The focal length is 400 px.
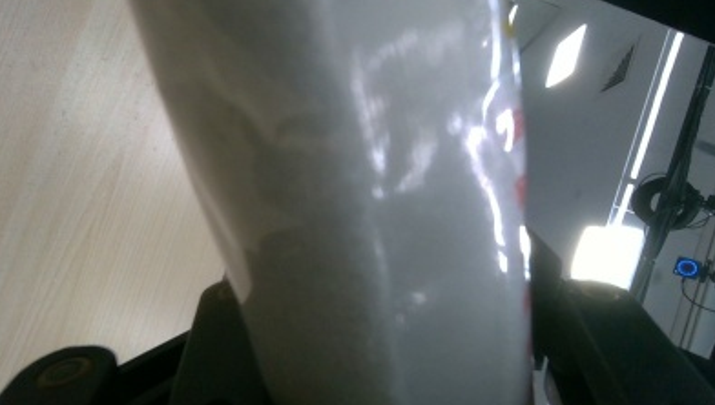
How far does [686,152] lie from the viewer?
2.646 ft

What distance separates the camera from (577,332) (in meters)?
0.067

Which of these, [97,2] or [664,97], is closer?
[97,2]

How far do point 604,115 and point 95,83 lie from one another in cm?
124.8

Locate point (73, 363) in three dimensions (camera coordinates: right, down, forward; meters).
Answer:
(-0.044, 0.025, 0.061)

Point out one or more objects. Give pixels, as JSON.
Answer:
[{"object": "bag", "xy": [371, 199]}]

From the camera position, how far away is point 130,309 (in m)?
0.330

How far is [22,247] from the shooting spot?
7.78 inches

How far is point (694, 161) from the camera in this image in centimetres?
80.7

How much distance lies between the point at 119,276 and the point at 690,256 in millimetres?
1018

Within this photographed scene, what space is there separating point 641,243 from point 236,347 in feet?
3.566

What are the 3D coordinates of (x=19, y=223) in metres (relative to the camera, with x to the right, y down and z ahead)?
(-0.165, 0.010, 0.190)

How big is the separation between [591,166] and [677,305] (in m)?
0.436

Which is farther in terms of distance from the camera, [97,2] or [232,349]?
[97,2]

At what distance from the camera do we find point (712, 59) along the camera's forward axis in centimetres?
80.7

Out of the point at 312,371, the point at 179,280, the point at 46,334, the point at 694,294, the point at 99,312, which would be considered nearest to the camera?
the point at 312,371

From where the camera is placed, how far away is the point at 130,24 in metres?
0.219

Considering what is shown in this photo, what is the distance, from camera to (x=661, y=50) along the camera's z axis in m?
0.948
